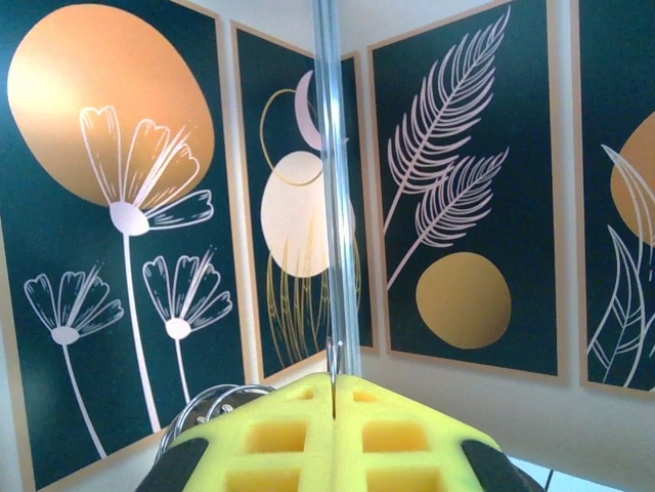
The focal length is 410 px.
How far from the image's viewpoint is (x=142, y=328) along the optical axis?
1.797 ft

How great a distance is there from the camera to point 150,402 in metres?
0.554

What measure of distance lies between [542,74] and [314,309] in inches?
22.72

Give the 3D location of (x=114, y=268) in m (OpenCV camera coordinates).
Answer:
(-0.272, 0.025, 0.518)

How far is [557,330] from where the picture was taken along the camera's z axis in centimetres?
65.4

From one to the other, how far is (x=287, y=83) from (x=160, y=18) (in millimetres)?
262

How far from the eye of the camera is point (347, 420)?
0.230ft

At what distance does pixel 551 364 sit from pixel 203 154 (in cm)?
65.7

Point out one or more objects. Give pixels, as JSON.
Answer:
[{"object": "keyring", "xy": [206, 405]}]

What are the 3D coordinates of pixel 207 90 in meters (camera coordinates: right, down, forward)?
(-0.185, -0.246, 0.631)

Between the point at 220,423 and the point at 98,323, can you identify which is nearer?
the point at 220,423

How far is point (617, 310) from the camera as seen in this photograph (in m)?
0.601

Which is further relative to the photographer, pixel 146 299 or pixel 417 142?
pixel 417 142

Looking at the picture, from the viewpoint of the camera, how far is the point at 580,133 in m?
0.604

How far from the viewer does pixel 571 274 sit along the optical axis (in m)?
0.633

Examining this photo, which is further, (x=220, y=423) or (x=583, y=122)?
(x=583, y=122)

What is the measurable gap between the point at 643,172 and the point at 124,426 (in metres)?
0.789

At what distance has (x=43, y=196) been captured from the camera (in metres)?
0.457
